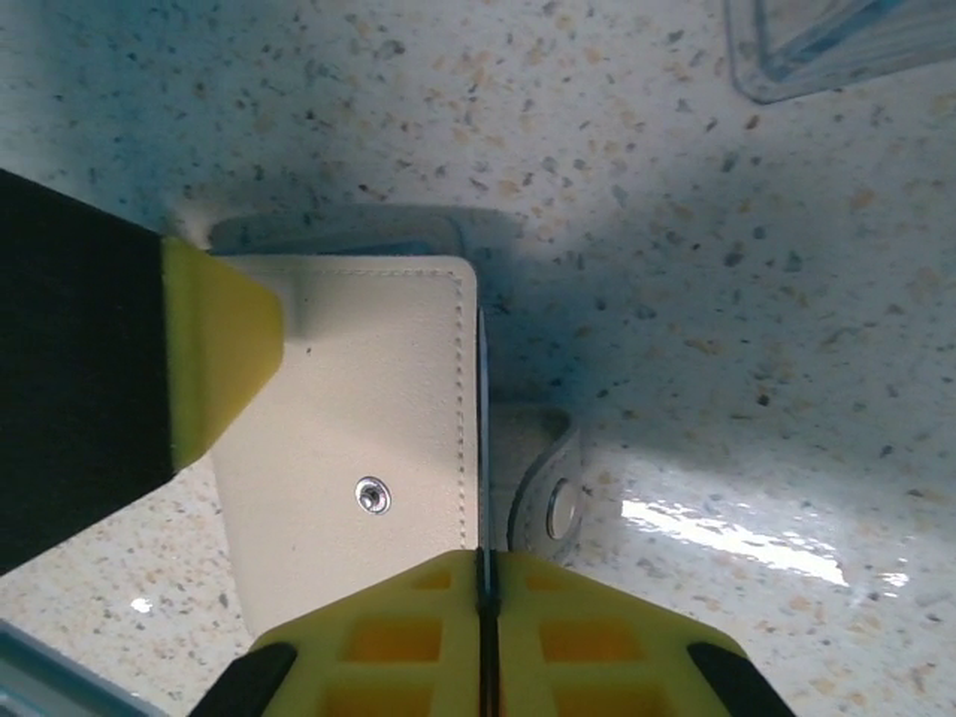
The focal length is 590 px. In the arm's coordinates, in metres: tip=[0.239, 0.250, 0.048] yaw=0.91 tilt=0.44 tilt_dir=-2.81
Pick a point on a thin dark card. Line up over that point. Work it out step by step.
Thin dark card: at (481, 450)
Where the gripper would land: (525, 527)
Gap right in the picture: about -0.008 m
Gap up in the picture: about 0.014 m
Picture right, in the arm's axes = (cos(yaw), sin(yaw)) = (cos(0.91), sin(0.91)) = (0.614, 0.790)
Picture up, in the arm's axes = (-sin(yaw), cos(yaw)) = (-0.790, 0.614)
Move = gap right * picture right + gap up * picture up = -0.008 * (0.614, 0.790) + 0.014 * (-0.790, 0.614) = (-0.016, 0.002) m
Goal = tip + move = (0.239, 0.250) + (-0.016, 0.002) = (0.223, 0.252) m
Length of the move = sqrt((-0.016)^2 + 0.002^2) = 0.016 m
Lined up before the move (within 0.02 m)? 0.016 < 0.02, so yes
